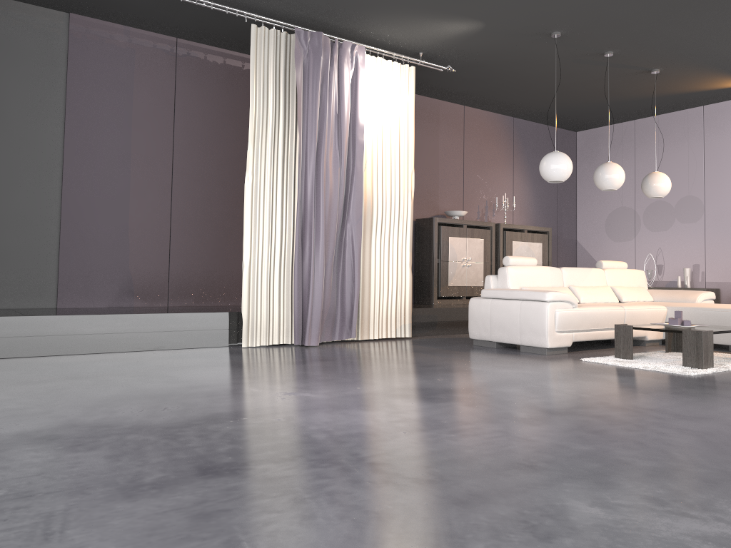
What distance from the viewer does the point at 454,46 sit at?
255 inches

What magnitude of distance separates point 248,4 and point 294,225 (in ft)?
6.50

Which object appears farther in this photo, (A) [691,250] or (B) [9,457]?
(A) [691,250]

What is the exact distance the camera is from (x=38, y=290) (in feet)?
18.3

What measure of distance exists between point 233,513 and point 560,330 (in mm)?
4179

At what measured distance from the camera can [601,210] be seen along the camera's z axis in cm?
969

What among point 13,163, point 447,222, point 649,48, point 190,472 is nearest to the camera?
point 190,472

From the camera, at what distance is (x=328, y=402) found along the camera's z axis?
3138 mm

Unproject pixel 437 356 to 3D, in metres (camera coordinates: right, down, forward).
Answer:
(0.58, 0.91, 5.07)

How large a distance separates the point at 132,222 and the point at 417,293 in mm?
3565

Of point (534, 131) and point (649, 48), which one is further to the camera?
point (534, 131)

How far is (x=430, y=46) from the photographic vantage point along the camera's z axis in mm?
6494

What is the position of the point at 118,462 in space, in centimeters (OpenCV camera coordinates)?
(-82, 73, 210)

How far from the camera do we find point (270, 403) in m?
3.10

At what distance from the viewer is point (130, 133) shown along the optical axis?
6076 millimetres

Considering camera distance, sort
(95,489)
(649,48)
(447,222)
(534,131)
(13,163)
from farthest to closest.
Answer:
(534,131)
(447,222)
(649,48)
(13,163)
(95,489)

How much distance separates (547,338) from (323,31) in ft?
11.6

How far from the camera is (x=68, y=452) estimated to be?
2204 millimetres

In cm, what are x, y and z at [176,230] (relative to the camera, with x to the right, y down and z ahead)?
(-188, -12, 631)

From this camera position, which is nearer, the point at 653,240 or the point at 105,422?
the point at 105,422

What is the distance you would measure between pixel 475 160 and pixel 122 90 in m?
4.72

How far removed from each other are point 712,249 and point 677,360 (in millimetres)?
4092

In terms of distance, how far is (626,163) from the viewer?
9.38 m
